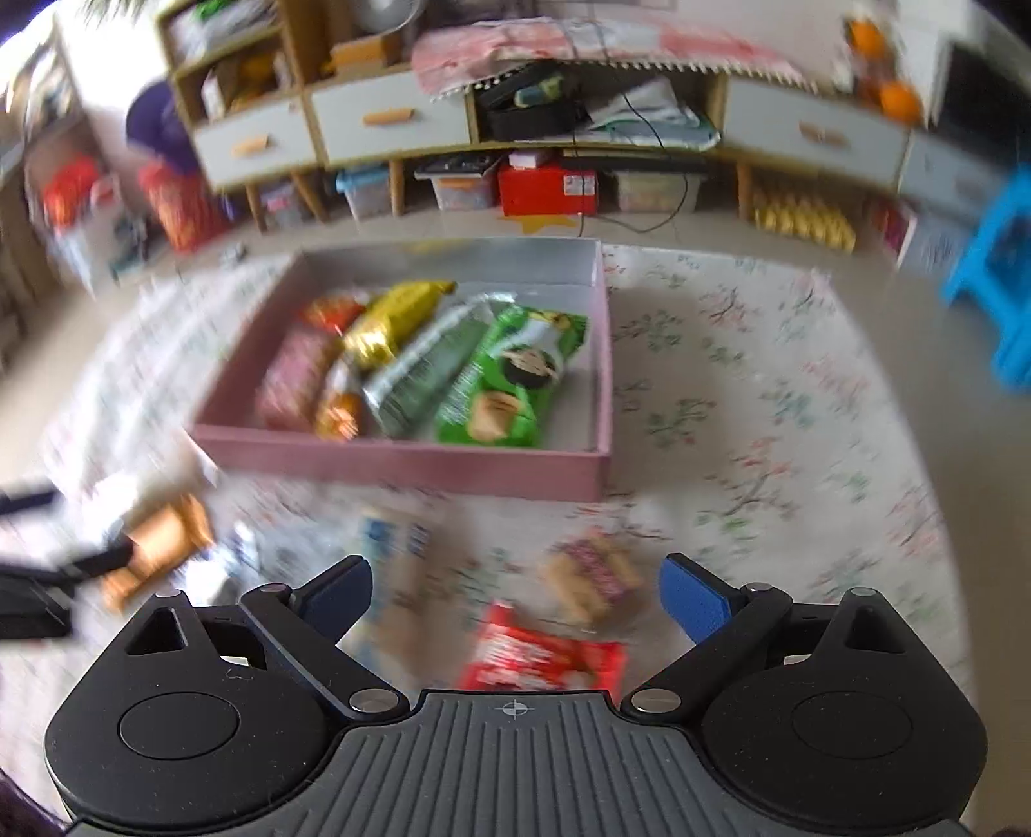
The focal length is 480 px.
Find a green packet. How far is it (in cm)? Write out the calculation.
Pixel: (499, 399)
Edges: (471, 361), (552, 395)
Apparent span = sqrt((552 - 471)**2 + (395 - 361)**2) = 88 px
Physical span ~ 4.9 cm
Distance = focal length * physical span / apparent span = 480 * 4.9 / 88 = 26.7 cm
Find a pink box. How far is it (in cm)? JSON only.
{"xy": [556, 274], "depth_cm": 36.0}
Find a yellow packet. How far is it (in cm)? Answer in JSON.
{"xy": [406, 306], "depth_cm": 30.8}
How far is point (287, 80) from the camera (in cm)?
86.8
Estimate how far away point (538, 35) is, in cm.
72.1
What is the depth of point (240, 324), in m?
0.378
